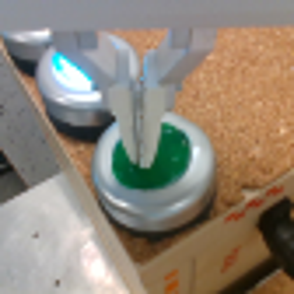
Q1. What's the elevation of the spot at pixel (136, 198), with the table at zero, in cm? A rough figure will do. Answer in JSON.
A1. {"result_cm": 4}

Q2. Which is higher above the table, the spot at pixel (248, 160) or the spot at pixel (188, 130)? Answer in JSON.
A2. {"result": "spot at pixel (188, 130)"}

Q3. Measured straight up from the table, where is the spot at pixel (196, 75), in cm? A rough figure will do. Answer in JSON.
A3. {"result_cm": 0}

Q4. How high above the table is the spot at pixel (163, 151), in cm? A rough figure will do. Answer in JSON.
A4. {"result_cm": 4}

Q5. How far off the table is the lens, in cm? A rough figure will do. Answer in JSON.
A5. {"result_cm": 20}

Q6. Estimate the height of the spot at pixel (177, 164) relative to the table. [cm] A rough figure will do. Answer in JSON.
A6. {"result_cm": 4}

